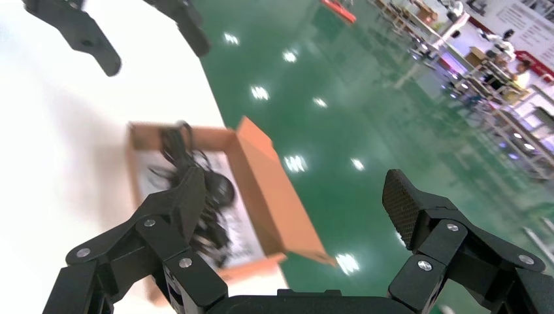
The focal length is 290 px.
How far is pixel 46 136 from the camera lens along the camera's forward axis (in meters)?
0.400

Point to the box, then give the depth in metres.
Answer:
[261, 189], 0.480 metres

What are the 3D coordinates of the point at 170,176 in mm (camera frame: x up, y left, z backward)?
(-27, 170, -447)

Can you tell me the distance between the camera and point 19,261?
0.305 m

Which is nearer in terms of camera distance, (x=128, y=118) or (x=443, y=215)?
(x=443, y=215)

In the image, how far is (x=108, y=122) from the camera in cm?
46.0

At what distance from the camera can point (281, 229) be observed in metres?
0.456

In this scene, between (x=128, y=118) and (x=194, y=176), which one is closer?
(x=194, y=176)

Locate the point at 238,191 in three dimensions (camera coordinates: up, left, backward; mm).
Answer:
(-57, 72, -510)

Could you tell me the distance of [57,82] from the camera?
46.1 cm

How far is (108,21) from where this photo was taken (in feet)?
2.000

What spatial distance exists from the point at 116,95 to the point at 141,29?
0.765 ft

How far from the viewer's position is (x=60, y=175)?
37.7 cm

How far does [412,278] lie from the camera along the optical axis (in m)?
0.077

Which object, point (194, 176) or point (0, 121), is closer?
point (194, 176)

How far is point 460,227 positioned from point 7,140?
1.657 ft

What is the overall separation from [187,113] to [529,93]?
4.888 m

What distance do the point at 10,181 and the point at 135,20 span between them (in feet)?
1.523

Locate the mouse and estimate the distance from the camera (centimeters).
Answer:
(219, 189), 45.8 centimeters
